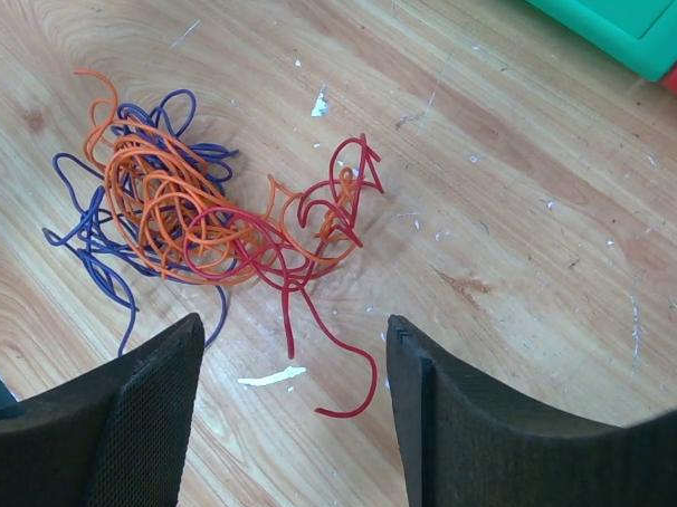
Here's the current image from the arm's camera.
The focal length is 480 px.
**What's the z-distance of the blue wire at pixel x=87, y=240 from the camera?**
25.8 cm from the camera.

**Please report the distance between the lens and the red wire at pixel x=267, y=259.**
Looks like 23.9 cm.

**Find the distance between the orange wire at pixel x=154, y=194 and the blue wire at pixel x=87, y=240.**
The distance is about 6.7 cm.

